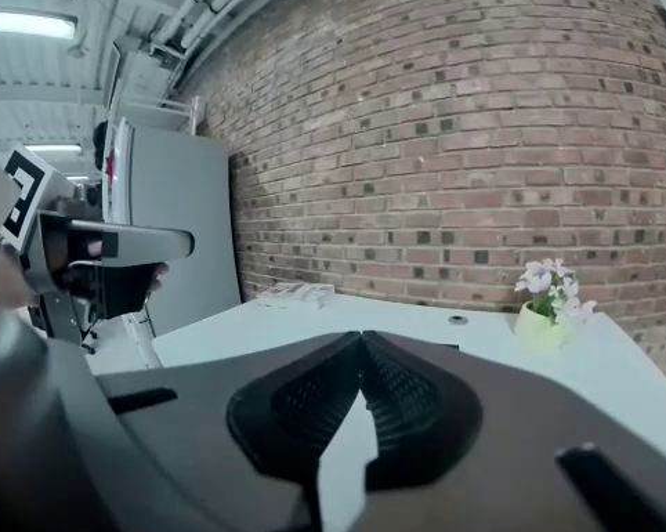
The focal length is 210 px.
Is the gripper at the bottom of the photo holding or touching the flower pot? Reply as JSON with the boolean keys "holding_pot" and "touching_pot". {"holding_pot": false, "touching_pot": false}
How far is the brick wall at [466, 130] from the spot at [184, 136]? I get 118.2 cm.
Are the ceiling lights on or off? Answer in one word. On
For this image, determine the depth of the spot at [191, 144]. 82.0 cm from the camera.
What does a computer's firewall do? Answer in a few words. Filters network traffic
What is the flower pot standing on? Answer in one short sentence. It is standing on a white table.
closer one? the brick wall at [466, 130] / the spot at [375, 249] The brick wall at [466, 130] is closer.
